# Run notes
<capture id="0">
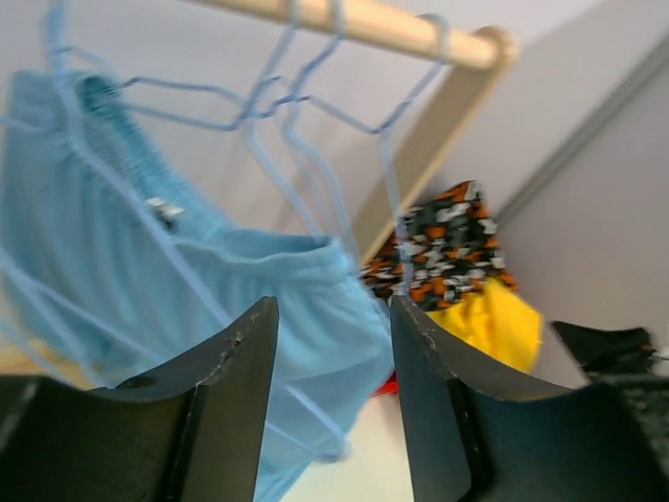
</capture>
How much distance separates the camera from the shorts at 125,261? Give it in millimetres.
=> approx. 369 mm
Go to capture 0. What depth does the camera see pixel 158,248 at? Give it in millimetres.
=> approx. 338 mm
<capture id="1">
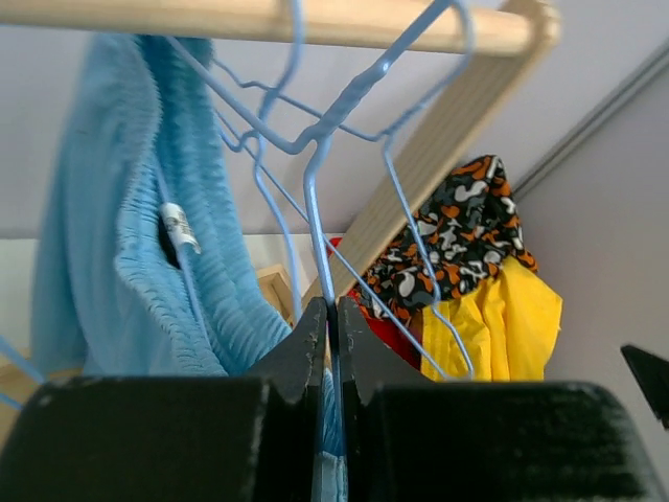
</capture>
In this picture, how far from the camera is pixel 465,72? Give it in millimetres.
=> approx. 333 mm
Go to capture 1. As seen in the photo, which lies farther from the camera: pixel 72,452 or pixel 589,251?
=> pixel 589,251
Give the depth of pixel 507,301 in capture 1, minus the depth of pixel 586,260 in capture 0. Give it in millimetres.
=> -173 mm
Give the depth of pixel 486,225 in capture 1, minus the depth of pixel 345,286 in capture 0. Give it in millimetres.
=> 480 mm
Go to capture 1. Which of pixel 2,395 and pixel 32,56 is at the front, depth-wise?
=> pixel 32,56
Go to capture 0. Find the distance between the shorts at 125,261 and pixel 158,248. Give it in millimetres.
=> approx. 55 mm
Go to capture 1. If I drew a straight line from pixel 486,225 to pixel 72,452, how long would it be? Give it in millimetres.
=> approx. 825 mm
